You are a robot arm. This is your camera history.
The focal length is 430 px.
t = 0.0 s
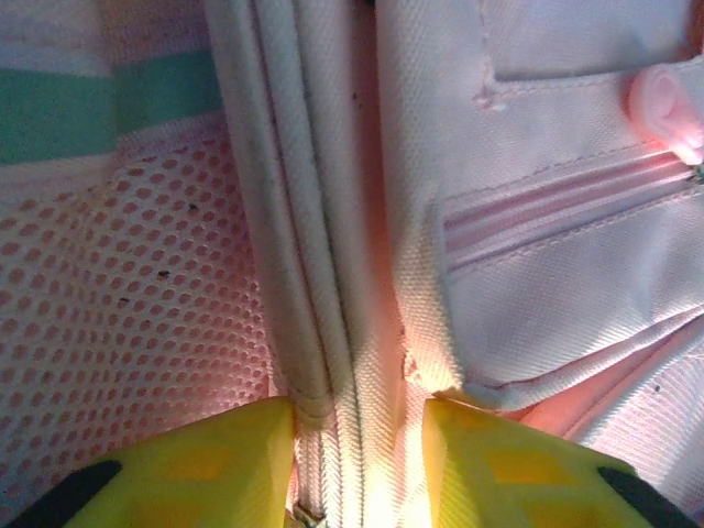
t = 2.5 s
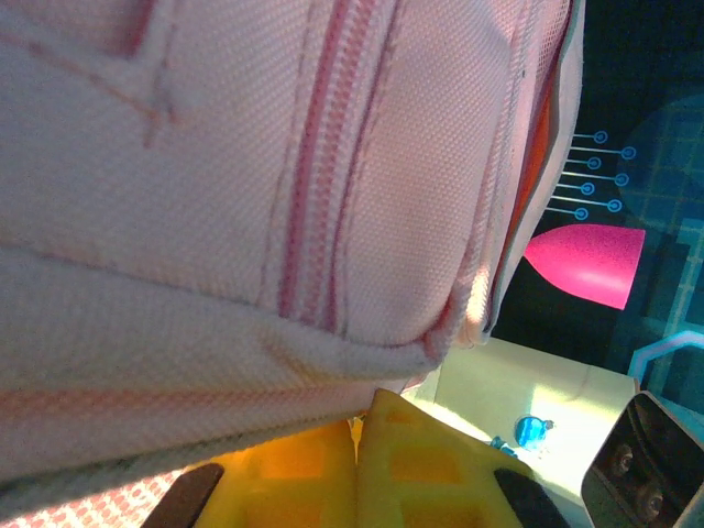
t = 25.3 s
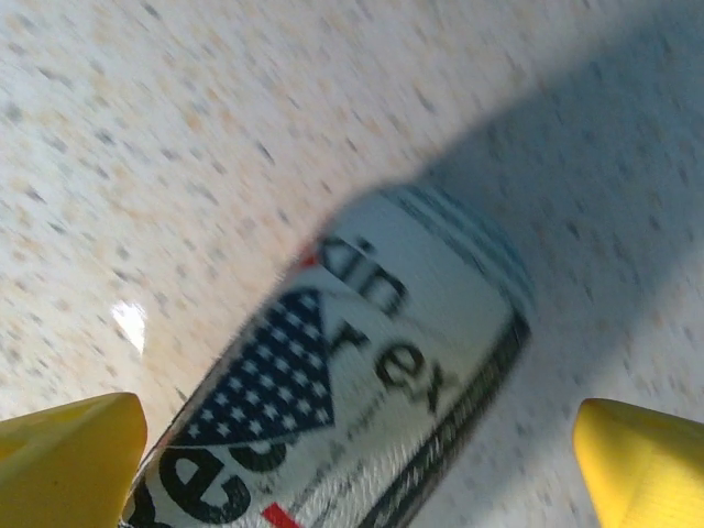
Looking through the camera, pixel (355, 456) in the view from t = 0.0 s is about 0.087m away.
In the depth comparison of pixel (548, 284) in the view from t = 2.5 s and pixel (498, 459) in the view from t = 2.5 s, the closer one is pixel (498, 459) in the view from t = 2.5 s.
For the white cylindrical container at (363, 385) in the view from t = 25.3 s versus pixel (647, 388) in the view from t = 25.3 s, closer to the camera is the white cylindrical container at (363, 385) in the view from t = 25.3 s.
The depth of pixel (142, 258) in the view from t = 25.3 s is 0.114m.
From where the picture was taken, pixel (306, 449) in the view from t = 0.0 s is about 0.087m away.
